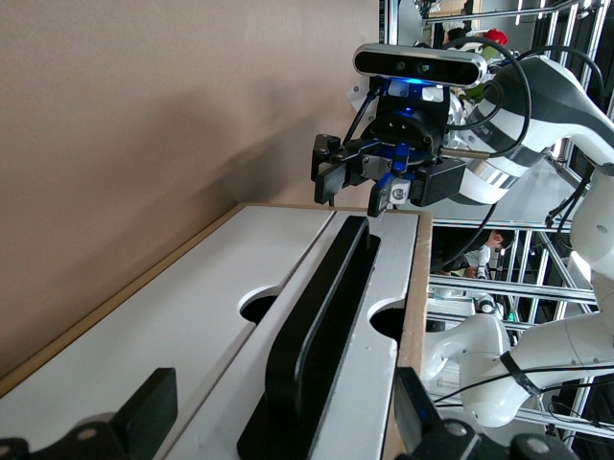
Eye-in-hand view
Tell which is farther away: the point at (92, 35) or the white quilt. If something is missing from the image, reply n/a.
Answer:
n/a
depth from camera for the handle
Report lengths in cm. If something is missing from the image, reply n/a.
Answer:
17.7 cm
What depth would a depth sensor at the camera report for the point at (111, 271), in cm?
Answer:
26.7 cm
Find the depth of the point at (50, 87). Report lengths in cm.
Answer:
21.4 cm
